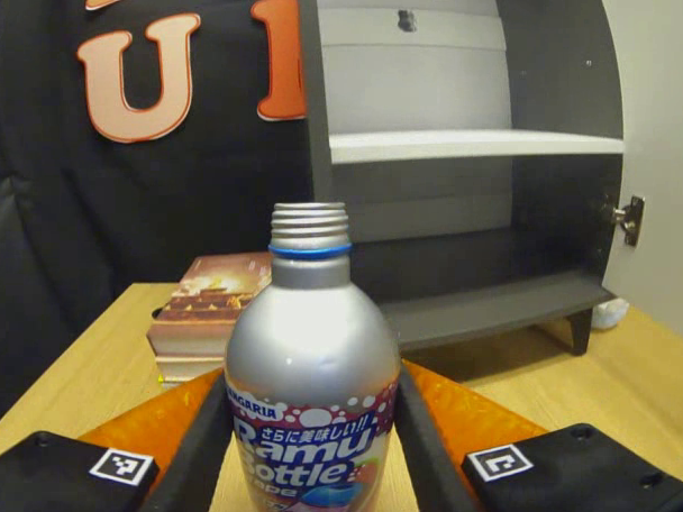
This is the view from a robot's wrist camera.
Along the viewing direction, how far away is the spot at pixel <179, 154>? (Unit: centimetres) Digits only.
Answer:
70.9
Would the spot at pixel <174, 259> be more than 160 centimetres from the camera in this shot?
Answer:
no
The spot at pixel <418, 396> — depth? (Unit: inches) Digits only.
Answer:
4.7
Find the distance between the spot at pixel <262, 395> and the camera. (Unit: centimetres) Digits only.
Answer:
10.2
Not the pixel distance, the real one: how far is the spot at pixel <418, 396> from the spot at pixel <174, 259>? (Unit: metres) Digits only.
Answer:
0.826
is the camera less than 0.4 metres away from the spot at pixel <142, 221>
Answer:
no
